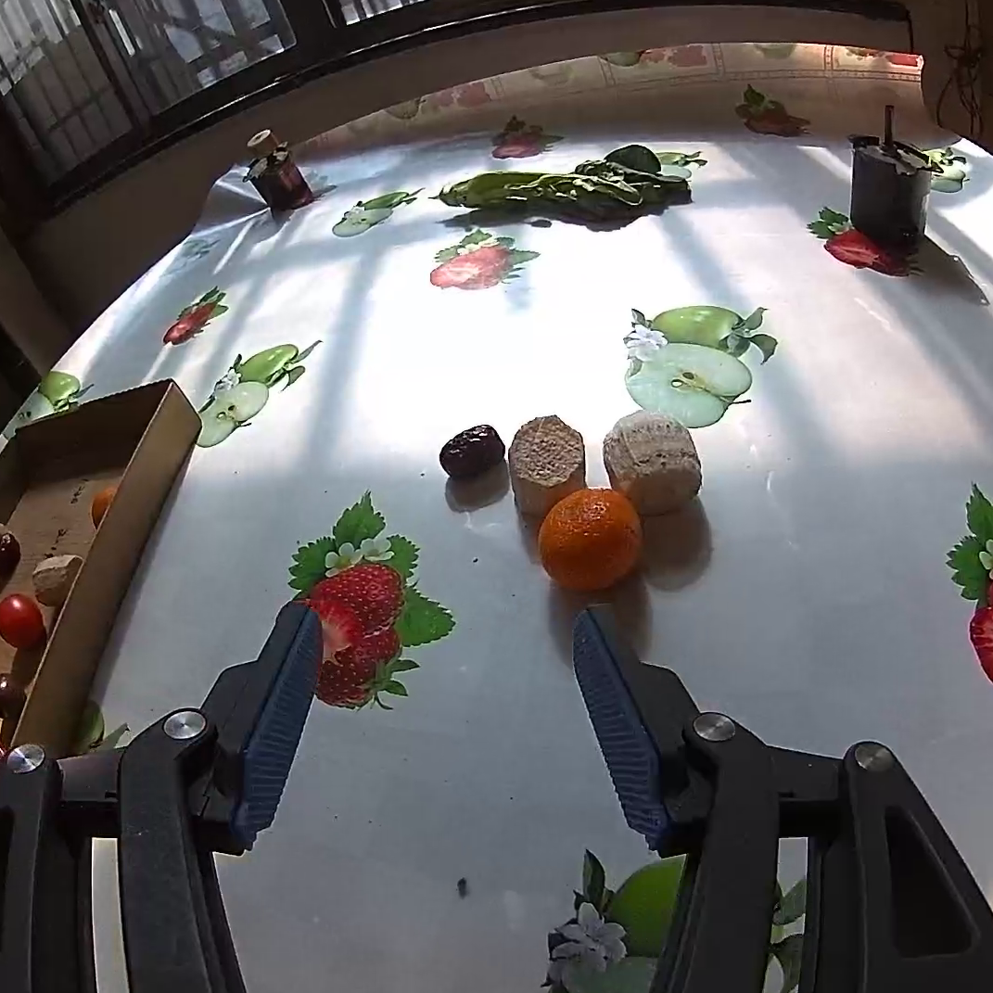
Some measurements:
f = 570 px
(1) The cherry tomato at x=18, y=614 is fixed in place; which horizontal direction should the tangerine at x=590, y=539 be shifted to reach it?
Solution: Left
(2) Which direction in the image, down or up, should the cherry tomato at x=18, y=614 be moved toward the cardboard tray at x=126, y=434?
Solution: Up
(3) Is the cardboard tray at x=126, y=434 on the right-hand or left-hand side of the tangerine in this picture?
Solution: Left
